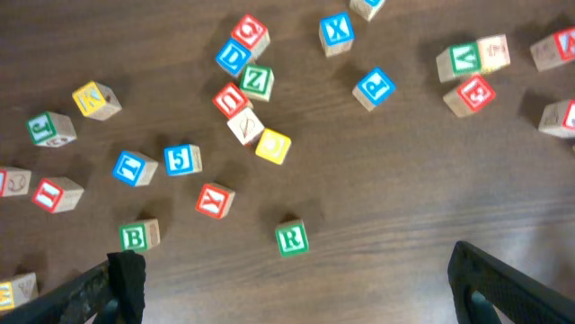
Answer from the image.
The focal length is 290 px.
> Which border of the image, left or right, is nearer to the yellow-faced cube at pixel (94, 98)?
Left.
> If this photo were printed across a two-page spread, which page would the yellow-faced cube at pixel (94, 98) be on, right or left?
Left.
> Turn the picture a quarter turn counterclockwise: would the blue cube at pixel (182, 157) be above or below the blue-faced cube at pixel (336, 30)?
Below.
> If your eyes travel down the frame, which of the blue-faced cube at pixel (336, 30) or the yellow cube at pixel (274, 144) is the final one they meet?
The yellow cube.
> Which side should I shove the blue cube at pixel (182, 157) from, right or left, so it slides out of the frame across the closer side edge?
Right.
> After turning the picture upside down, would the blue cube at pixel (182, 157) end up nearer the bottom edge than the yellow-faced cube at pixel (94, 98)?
No.
